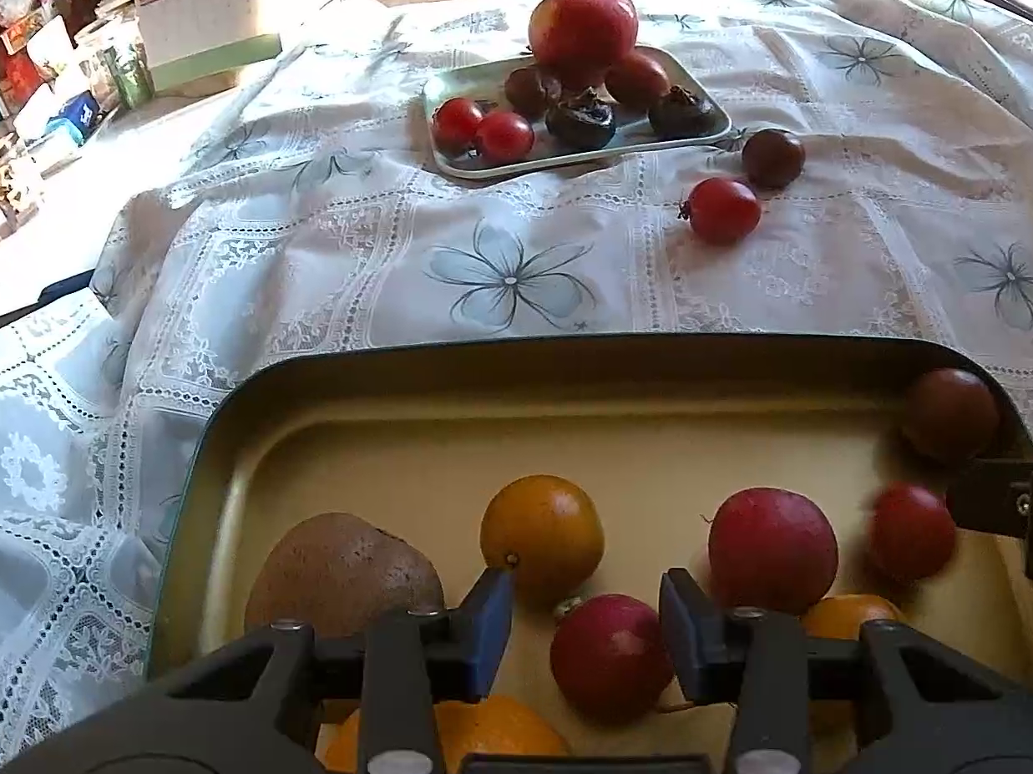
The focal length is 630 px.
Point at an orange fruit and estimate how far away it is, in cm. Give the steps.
Location: (544, 536)
Edge pixels: (497, 492), (587, 581)
Apparent size = √((587 - 497)² + (581 - 492)²) = 127 px
True size ≈ 3.8 cm
Distance = focal length · true size / apparent size = 630 · 3.8 / 127 = 18.9 cm
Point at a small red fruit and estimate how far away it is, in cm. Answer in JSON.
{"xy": [611, 658], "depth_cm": 15.5}
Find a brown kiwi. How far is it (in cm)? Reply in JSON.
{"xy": [342, 574], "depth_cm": 15.9}
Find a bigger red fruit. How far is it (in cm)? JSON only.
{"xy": [772, 549], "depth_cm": 17.2}
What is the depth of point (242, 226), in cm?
32.0
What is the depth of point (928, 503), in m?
0.182
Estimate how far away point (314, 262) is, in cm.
28.7
